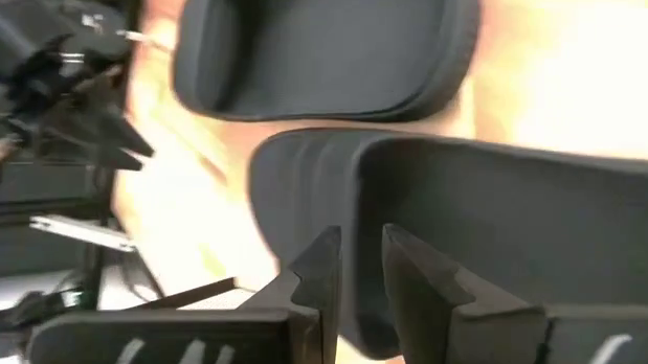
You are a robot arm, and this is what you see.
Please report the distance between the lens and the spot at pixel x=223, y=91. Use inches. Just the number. 8.8
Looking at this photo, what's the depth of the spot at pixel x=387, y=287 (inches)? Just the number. 3.8
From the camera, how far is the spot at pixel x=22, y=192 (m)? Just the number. 0.539
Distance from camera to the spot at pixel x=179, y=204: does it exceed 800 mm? no
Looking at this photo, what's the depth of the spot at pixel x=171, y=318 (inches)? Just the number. 1.4
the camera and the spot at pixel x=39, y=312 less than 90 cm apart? yes
